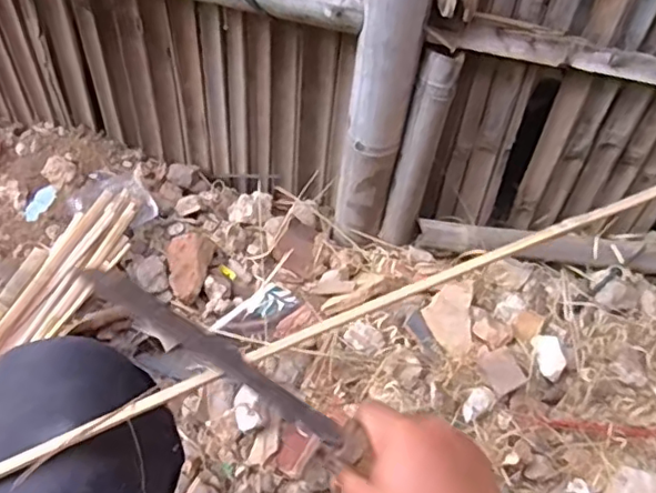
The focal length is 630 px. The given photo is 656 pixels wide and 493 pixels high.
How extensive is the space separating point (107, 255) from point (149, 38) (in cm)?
31.0

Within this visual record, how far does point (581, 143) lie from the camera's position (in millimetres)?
888

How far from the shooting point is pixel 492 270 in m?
0.954

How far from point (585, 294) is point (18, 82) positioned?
92.5 centimetres

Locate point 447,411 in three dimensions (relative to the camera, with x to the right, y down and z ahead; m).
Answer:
(0.165, 0.228, 0.871)

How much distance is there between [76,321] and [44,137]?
1.087 ft

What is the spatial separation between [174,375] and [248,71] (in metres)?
0.440

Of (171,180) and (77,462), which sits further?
(171,180)

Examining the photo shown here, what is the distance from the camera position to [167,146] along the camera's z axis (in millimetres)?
1008

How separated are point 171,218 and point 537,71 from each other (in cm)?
56.7

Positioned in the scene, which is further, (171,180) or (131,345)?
(171,180)

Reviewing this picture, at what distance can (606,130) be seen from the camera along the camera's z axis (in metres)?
0.869

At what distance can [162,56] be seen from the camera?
2.921 feet

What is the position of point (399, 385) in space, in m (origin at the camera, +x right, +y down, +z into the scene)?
(0.099, 0.195, 0.880)

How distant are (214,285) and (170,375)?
14.1cm

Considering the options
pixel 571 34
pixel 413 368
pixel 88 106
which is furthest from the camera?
pixel 88 106

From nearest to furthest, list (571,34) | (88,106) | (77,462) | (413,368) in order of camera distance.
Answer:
(77,462), (571,34), (413,368), (88,106)

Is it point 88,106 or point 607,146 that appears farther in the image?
point 88,106

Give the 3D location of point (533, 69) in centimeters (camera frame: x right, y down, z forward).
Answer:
(25.9, -22.3, 80.5)

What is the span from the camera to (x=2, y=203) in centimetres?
94.7

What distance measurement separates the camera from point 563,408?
877mm

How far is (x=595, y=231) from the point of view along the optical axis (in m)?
0.986

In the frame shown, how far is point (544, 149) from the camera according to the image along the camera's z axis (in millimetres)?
902
